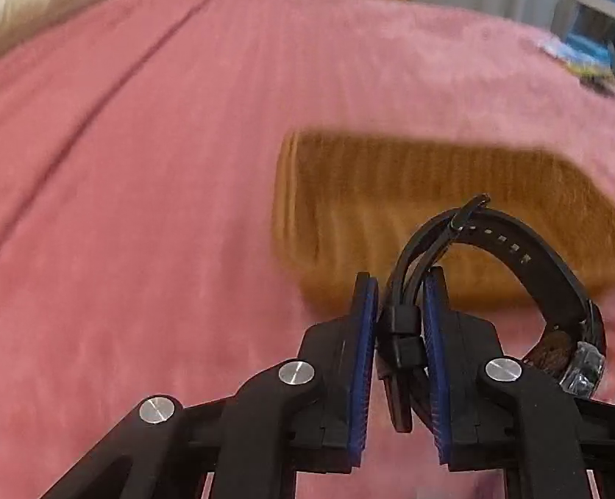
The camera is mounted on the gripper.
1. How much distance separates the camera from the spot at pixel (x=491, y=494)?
It's about 209 mm away.
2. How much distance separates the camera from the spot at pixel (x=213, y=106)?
It's about 552 mm away.
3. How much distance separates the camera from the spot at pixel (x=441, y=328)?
It's about 90 mm away.
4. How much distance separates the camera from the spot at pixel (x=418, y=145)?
It's about 391 mm away.
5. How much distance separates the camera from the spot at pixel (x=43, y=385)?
It's about 243 mm away.
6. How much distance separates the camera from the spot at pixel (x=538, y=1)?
It's about 1750 mm away.
